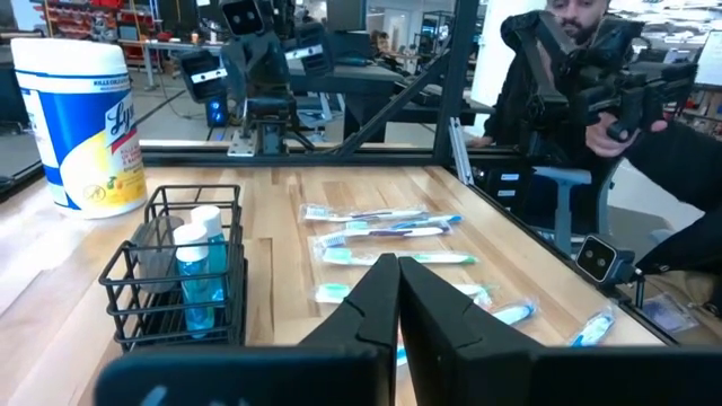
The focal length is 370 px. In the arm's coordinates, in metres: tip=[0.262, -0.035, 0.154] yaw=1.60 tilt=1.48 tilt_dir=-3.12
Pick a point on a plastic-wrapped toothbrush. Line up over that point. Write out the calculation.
Plastic-wrapped toothbrush: at (595, 331)
Where the gripper would land: below the image
Offset right in the image ≈ 0.223 m
Offset up in the image ≈ 0.168 m
Image right, in the arm's axes = (cos(yaw), sin(yaw)) = (cos(1.60), sin(1.60)) = (-0.029, 1.000)
Image up, in the arm's axes = (-sin(yaw), cos(yaw)) = (-1.000, -0.029)
Move = offset right × image right + offset up × image up = 0.223 × (-0.029, 1.000) + 0.168 × (-1.000, -0.029) = (-0.174, 0.218) m
Goal = tip + move = (0.262, -0.035) + (-0.174, 0.218) = (0.088, 0.183) m
Length of the move = √((-0.174)² + 0.218²) = 0.279 m
Lined up before the move (within 0.02 m)? 0.279 ≥ 0.02, so no
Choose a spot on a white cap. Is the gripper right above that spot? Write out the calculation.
White cap: at (207, 213)
Where the gripper would land: below the image
Offset right in the image ≈ -0.126 m
Offset up in the image ≈ 0.161 m
Image right, in the arm's axes = (cos(yaw), sin(yaw)) = (cos(1.60), sin(1.60)) = (-0.029, 1.000)
Image up, in the arm's axes = (-sin(yaw), cos(yaw)) = (-1.000, -0.029)
Move = offset right × image right + offset up × image up = -0.126 × (-0.029, 1.000) + 0.161 × (-1.000, -0.029) = (-0.157, -0.131) m
Goal = tip + move = (0.262, -0.035) + (-0.157, -0.131) = (0.105, -0.166) m
Length of the move = √((-0.157)² + (-0.131)²) = 0.204 m
Lined up (within 0.02 m)? 0.204 ≥ 0.02, so no
